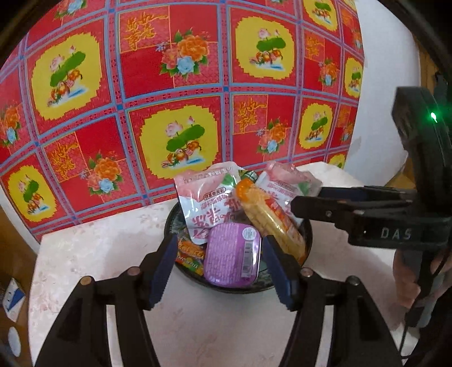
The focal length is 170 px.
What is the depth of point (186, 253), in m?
0.155
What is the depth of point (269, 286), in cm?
13.4
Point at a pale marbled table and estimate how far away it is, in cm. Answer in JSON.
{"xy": [99, 254], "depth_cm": 17.9}
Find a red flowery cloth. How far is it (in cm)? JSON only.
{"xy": [169, 84], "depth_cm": 18.4}
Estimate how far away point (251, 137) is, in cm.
27.9
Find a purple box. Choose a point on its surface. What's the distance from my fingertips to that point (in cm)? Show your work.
Where the fingertips would meet: at (218, 237), depth ≈ 13.1 cm
Purple box: at (232, 254), depth ≈ 14.2 cm
Forward = object depth - fingertip depth = 14.2 - 13.1 = 1.1 cm
Right of the fingertips ≈ 1.2 cm
Down from the fingertips ≈ 1.8 cm
Straight-line distance = sqrt(forward^2 + right^2 + down^2) = sqrt(1.1^2 + 1.2^2 + 1.8^2) = 2.4 cm
